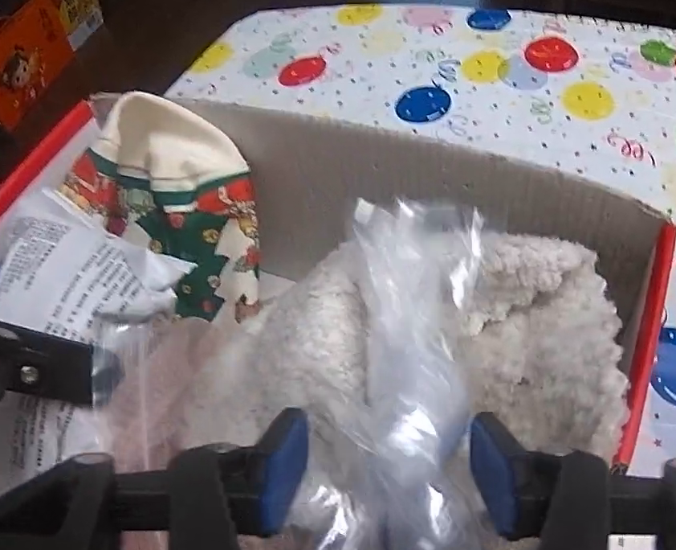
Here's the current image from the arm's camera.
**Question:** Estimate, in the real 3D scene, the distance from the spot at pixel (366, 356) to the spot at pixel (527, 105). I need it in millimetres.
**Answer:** The distance is about 301 millimetres.

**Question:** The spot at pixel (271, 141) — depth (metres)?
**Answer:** It's roughly 0.251 metres from the lens.

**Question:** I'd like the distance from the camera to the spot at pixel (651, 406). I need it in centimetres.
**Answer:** The depth is 24.5 centimetres.

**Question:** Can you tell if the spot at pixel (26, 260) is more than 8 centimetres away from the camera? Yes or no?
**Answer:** yes

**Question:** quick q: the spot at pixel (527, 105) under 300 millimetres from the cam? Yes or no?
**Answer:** no

